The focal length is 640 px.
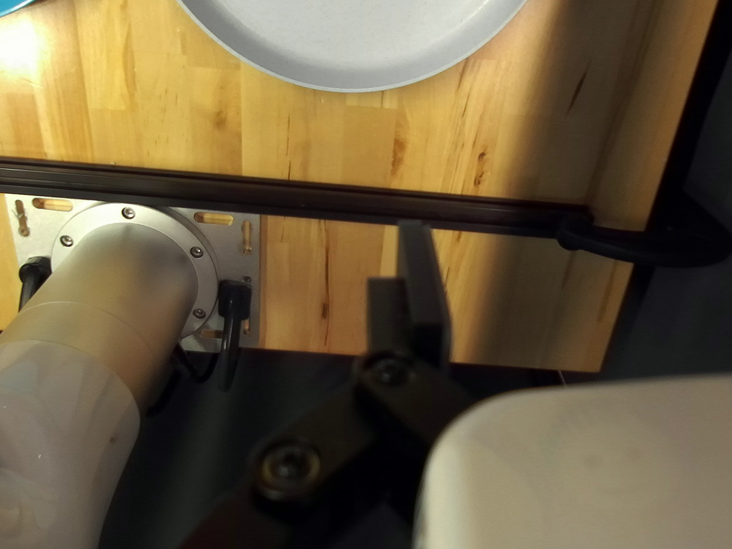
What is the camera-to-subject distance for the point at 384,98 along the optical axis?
0.425m

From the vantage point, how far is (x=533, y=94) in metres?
0.423

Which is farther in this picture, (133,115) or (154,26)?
(133,115)

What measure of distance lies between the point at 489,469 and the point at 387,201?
0.389m

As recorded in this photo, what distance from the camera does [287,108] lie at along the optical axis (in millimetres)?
430

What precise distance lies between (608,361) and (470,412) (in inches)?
20.84

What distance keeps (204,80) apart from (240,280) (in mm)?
156

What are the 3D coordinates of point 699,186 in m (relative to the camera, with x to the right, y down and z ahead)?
(0.255, -0.068, 0.493)

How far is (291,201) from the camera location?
0.448 m

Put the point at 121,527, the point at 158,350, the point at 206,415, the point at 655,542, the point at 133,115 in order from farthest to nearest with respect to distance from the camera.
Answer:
the point at 206,415 → the point at 121,527 → the point at 133,115 → the point at 158,350 → the point at 655,542

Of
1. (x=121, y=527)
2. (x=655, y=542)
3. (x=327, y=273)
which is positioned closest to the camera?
(x=655, y=542)

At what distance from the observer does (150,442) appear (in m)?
0.619

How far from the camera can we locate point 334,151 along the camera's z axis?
0.445m

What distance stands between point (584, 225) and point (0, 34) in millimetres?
408

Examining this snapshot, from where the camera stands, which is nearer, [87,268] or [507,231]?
[87,268]

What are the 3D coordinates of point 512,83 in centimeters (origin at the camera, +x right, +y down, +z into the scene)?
(9.6, -12.6, 42.0)

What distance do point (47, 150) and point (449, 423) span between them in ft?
1.455

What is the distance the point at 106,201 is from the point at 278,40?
17.3 centimetres

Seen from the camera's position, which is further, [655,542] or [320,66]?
[320,66]

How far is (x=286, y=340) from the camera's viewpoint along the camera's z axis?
529mm

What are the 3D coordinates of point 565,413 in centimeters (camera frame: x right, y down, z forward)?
(2.3, 1.6, 7.6)

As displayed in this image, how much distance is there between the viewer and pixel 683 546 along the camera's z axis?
0.204 feet

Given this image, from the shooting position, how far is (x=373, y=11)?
39.7 centimetres
